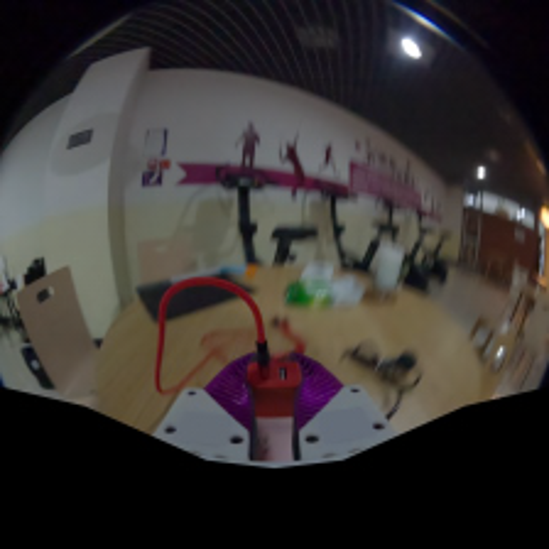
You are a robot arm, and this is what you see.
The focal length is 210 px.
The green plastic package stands 4 centimeters high.
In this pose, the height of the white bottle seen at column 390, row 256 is 16 centimeters.
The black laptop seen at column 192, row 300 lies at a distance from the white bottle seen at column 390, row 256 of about 57 centimeters.
